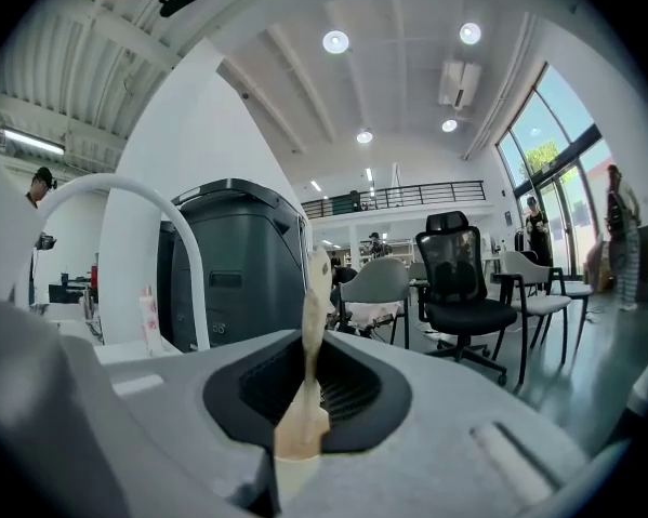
### What is the direct line distance between the spot at pixel <314, 155> and the spot at pixel <235, 210>?
[A] 6.56 m [B] 4.16 m
A

### Calculate the distance from the spot at pixel <383, 171> to the spot at pixel <340, 177>.
[A] 1.64 m [B] 2.68 m
A

### Is the gap between the camera and the spot at pixel <235, 210> smaller than 0.3 m?
[A] No [B] Yes
A

### How far from the camera would you say the spot at pixel <243, 163> is?
[A] 1.95 m [B] 3.58 m
A

### Which is closer: the spot at pixel <355, 184>, the spot at pixel <433, 220>?
[A] the spot at pixel <433, 220> [B] the spot at pixel <355, 184>
A

